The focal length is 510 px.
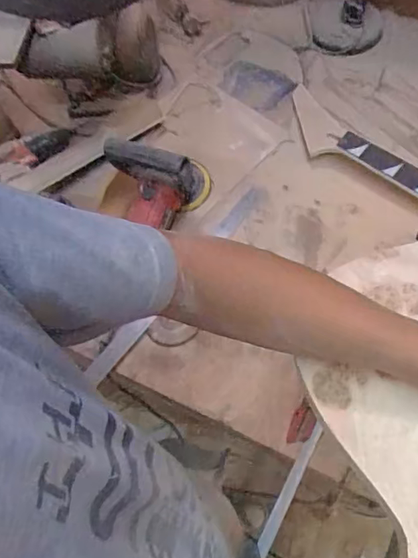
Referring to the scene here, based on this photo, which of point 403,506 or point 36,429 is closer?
point 36,429

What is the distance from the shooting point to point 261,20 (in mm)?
1046

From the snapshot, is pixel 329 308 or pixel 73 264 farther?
pixel 329 308

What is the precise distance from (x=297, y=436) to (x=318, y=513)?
0.697 meters

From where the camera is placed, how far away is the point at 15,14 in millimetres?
724

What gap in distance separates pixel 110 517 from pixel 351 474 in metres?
0.412

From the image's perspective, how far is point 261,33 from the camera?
1.051 metres

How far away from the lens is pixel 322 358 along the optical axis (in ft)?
1.340

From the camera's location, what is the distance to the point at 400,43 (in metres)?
0.956

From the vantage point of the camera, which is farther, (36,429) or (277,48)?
(277,48)

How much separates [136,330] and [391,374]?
1.557 feet

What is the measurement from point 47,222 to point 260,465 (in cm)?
117.4

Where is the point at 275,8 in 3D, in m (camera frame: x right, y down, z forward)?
(0.143, -0.540, 1.041)

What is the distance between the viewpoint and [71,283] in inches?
12.81

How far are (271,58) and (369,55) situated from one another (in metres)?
0.188

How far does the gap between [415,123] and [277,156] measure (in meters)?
0.278

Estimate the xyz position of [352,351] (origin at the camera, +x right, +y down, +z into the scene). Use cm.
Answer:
(11.3, 5.7, 37.8)

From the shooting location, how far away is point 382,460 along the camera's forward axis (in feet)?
1.246

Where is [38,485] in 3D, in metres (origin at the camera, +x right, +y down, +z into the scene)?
(-0.084, 0.106, 0.266)

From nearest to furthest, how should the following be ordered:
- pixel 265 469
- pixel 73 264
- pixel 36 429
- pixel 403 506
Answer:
pixel 36 429 → pixel 73 264 → pixel 403 506 → pixel 265 469

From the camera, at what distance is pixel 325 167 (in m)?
0.852

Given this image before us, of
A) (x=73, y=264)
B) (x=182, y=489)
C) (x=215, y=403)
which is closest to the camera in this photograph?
(x=73, y=264)

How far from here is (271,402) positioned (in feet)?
2.310
